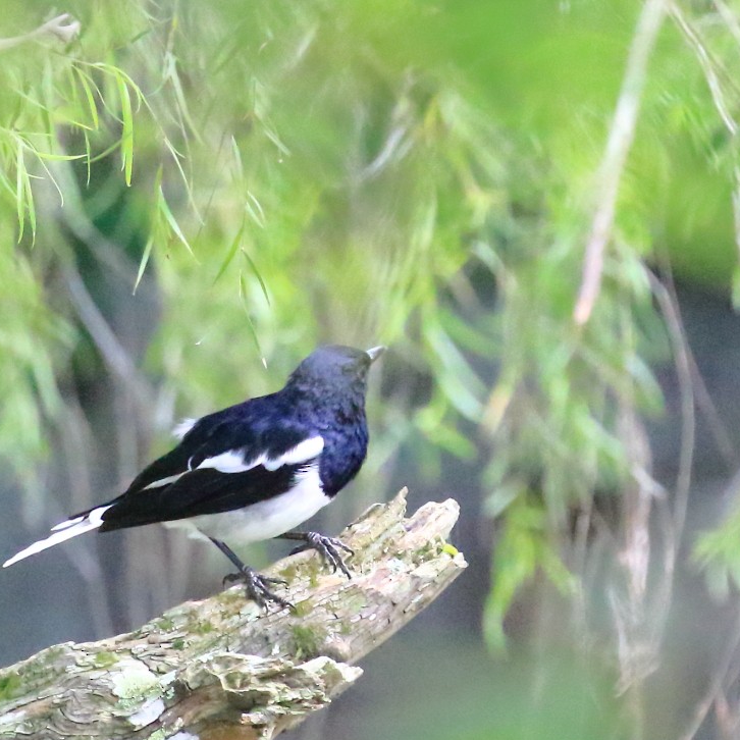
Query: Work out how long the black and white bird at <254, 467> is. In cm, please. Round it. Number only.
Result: 18
